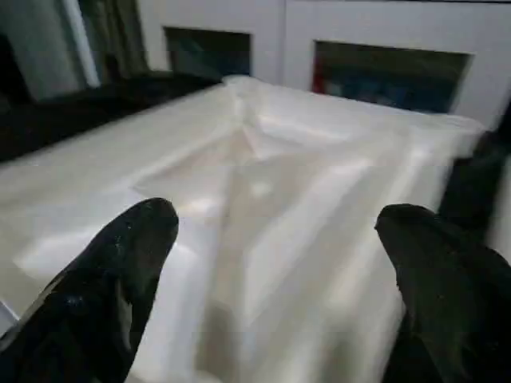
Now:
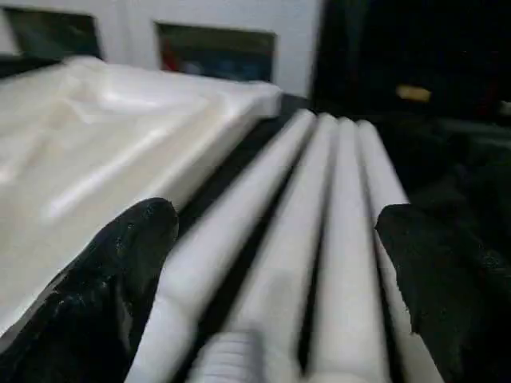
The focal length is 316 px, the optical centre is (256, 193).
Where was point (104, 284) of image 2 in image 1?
on the gripper
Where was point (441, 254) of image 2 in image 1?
on the gripper
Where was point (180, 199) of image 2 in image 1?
hidden
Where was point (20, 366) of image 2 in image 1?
on the gripper
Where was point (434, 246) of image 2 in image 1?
on the gripper
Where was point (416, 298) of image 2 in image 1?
on the gripper
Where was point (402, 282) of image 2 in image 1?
on the gripper
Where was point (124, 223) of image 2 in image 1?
on the gripper
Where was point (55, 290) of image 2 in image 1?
on the gripper
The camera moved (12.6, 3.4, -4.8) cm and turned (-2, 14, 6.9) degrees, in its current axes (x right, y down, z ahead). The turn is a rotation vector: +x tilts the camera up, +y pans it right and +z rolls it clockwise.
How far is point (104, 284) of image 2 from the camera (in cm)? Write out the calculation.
Same point in image 1: it moves with the camera, so can't triangulate
Depth ≈ 6.2 cm
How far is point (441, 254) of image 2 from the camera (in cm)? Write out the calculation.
Same point in image 1: it moves with the camera, so can't triangulate
Depth ≈ 7.0 cm
